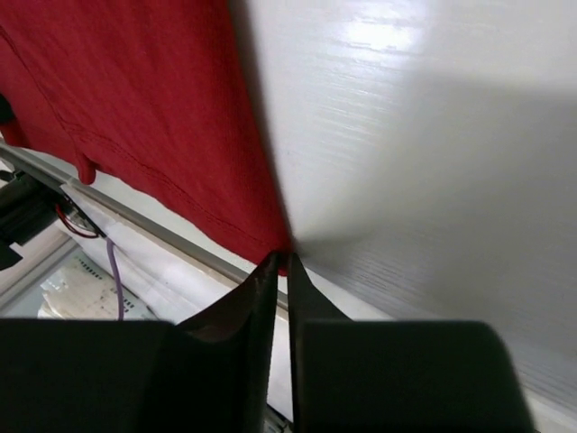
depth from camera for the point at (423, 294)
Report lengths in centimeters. 11.3 cm.
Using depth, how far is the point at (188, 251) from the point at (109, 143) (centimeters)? 9.1 cm.
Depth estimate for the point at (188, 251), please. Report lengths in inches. 9.5 in.
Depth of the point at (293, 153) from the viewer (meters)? 0.102 m.
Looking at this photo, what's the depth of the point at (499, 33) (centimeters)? 5.2 cm.
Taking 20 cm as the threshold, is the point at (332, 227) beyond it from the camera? Nope.
